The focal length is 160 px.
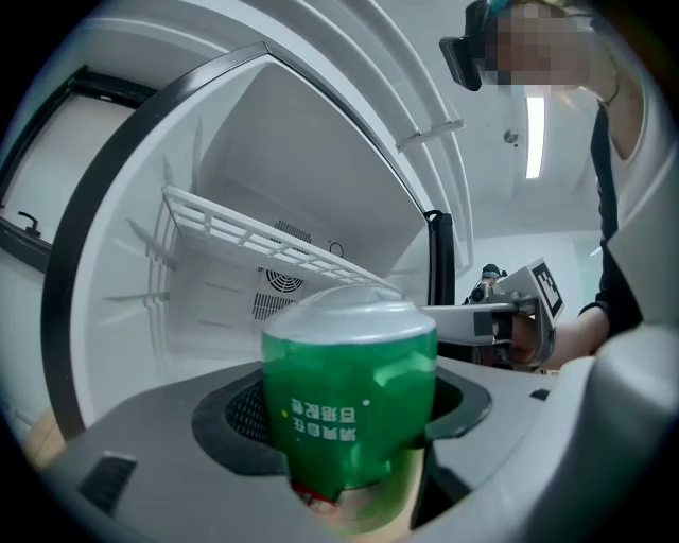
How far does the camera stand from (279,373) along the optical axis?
64mm

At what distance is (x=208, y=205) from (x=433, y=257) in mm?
348

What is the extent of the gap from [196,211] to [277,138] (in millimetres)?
147

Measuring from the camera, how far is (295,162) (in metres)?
0.203

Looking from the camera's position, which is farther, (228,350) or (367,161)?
(228,350)

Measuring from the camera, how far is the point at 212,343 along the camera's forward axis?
20.1 cm

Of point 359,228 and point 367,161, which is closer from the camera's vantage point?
point 367,161

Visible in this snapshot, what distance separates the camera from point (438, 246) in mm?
296

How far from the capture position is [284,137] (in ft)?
0.527

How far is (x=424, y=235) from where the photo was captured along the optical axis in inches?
12.10

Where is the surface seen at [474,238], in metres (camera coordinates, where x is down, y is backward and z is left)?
(-0.664, -2.433, -2.477)

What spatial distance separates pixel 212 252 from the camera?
21.0 centimetres

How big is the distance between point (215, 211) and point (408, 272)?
0.317 metres

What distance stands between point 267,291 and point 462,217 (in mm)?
1820

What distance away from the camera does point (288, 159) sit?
0.647 ft

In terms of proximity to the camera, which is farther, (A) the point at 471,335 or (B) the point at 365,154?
(B) the point at 365,154

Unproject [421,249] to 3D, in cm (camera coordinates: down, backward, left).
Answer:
(-4.9, -30.4, -16.4)

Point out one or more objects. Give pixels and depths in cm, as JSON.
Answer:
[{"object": "open fridge", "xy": [212, 212], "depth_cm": 9.2}, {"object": "can", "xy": [348, 398], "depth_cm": 5.4}]
